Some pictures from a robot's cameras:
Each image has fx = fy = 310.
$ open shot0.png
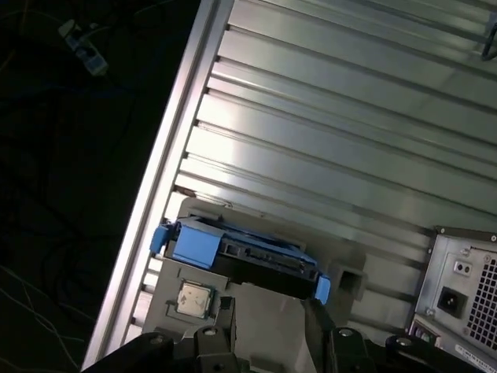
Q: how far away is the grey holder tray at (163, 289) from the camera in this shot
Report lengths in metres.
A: 0.343
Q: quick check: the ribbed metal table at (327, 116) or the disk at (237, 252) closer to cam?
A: disk
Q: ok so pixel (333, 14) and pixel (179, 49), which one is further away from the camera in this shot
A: pixel (179, 49)
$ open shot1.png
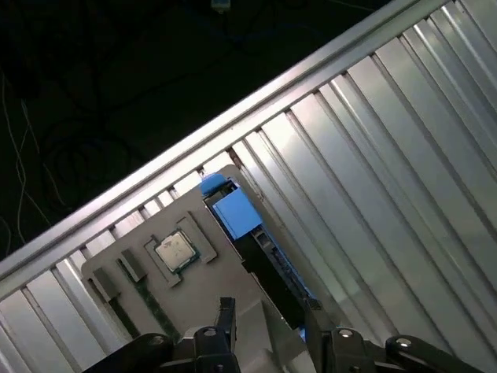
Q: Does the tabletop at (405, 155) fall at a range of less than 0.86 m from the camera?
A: Yes.
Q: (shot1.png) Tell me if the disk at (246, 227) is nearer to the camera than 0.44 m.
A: Yes.
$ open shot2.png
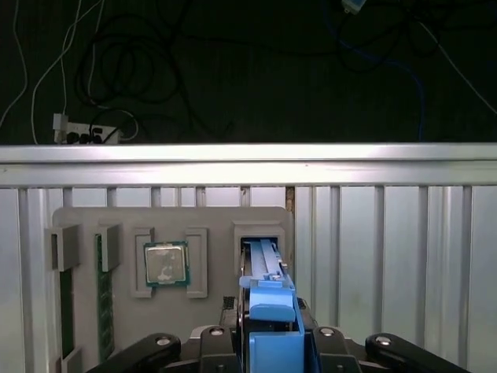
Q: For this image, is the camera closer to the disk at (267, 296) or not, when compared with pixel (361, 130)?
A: Yes.
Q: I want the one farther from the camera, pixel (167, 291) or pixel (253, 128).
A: pixel (253, 128)
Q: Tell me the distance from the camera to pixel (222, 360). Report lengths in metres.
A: 0.091
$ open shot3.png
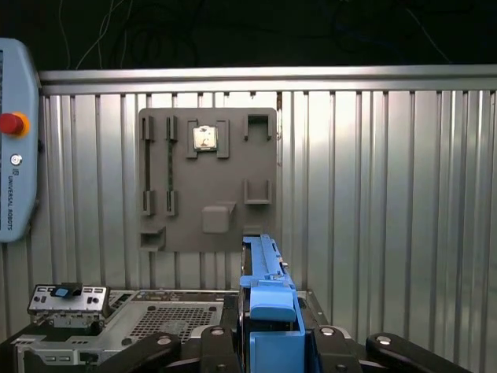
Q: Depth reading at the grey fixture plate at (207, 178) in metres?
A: 0.468
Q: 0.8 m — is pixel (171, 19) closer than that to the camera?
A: No.
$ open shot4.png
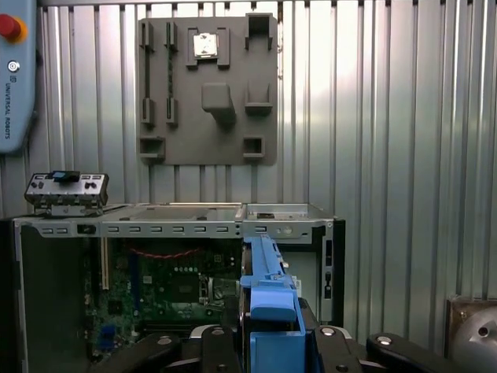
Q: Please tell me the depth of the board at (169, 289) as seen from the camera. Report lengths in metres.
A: 0.469
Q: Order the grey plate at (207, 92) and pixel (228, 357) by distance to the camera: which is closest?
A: pixel (228, 357)
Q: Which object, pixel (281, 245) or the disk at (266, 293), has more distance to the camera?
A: pixel (281, 245)
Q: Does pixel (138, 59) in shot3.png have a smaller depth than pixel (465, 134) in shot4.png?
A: No.
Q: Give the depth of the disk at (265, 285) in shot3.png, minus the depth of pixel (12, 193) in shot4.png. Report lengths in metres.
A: -0.352
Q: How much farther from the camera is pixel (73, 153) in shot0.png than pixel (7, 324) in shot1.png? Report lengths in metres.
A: 0.826
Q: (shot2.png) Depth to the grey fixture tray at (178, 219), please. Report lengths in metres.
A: 0.267
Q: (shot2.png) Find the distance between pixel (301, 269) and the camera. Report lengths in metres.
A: 0.281
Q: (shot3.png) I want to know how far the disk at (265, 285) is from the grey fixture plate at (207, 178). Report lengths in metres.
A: 0.345
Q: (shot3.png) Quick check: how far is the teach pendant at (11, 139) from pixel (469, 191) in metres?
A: 0.685
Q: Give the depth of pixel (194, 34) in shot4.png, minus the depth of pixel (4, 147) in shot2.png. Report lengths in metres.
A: 0.176
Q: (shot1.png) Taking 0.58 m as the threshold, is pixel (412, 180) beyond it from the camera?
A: No.
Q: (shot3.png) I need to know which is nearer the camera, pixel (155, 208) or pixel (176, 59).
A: pixel (155, 208)
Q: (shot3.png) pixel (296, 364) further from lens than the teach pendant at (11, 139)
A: No.
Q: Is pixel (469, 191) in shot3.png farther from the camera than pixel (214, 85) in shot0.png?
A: Yes.
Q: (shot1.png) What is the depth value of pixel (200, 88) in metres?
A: 1.179
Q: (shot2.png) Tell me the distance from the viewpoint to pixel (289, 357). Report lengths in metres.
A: 0.115
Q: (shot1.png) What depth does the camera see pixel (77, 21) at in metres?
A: 1.168
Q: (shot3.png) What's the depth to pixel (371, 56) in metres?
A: 1.282
